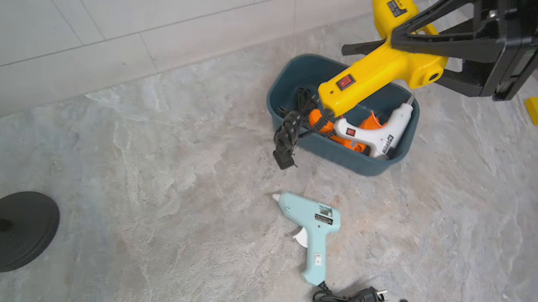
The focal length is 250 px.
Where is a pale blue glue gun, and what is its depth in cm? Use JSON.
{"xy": [317, 217], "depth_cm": 36.5}
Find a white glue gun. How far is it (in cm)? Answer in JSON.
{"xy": [383, 138], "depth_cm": 40.9}
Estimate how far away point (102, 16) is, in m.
0.415
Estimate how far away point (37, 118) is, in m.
0.450
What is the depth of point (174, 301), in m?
0.333
